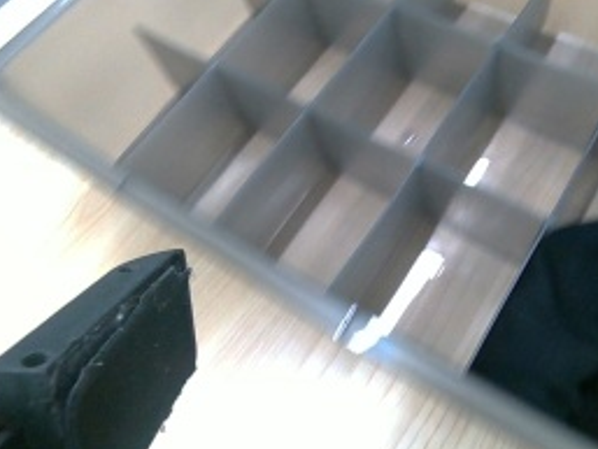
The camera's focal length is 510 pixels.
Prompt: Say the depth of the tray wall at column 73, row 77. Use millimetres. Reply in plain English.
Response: The tray wall at column 73, row 77 has a depth from the camera of 272 millimetres.

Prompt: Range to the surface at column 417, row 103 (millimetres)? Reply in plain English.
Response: From the viewpoint of this photo, the surface at column 417, row 103 is 287 millimetres away.

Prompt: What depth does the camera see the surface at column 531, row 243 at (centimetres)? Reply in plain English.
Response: From where the picture was taken, the surface at column 531, row 243 is about 20.7 centimetres away.

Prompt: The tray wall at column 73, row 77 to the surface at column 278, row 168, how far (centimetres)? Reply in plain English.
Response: The Euclidean distance from the tray wall at column 73, row 77 to the surface at column 278, row 168 measures 11.7 centimetres.

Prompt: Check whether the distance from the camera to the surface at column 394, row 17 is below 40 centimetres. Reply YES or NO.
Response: YES

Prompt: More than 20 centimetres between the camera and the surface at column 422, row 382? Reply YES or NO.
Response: NO

